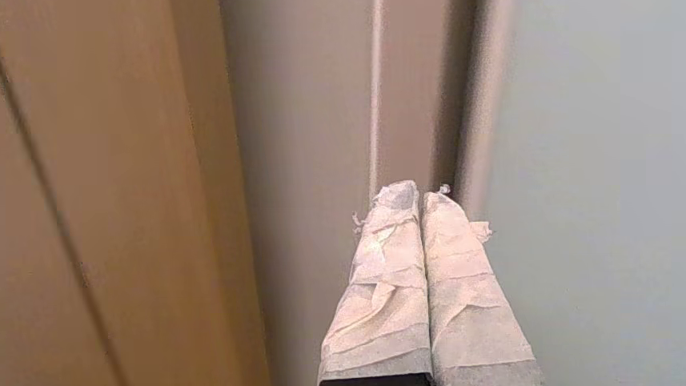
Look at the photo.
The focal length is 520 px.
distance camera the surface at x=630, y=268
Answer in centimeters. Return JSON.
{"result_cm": 38.3}
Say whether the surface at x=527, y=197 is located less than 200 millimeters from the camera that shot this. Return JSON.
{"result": false}
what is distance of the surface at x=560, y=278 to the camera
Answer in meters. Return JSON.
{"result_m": 0.413}
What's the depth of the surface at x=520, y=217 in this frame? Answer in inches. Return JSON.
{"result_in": 16.1}
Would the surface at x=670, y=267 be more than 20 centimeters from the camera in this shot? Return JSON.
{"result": true}
